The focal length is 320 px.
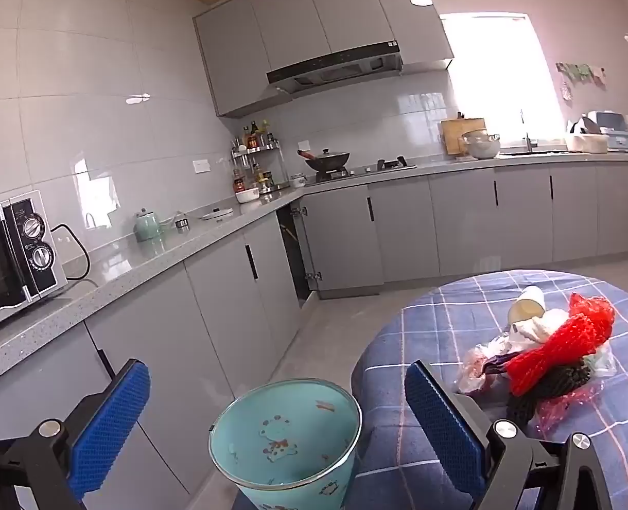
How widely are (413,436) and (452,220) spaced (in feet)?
5.796

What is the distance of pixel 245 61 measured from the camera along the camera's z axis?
2.034 m

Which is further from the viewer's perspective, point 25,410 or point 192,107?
point 192,107

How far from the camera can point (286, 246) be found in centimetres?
209.2

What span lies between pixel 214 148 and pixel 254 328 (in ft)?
4.847

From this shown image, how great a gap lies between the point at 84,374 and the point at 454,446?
718mm

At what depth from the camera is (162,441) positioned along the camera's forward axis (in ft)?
2.252

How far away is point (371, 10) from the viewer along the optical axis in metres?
1.706

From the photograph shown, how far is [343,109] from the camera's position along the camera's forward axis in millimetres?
2325

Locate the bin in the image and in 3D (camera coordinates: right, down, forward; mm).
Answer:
[286, 456], at (-42, 379, 511)

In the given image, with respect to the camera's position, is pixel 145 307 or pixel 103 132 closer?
pixel 145 307

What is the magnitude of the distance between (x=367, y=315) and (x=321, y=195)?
79.4cm

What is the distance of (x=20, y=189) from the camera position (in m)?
0.797

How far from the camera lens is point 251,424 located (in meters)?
0.480

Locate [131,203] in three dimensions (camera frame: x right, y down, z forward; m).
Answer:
(-0.900, -0.274, 1.386)

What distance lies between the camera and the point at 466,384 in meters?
0.347

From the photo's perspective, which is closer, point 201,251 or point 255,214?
point 201,251

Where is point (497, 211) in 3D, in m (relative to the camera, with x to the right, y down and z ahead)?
(1.161, -0.287, 1.750)
